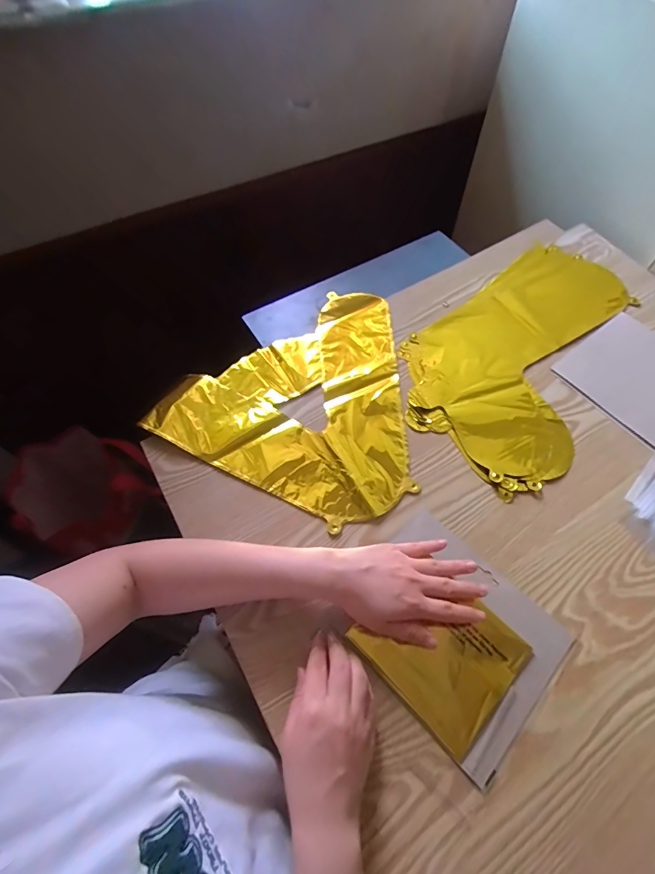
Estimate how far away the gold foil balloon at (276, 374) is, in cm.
54.9
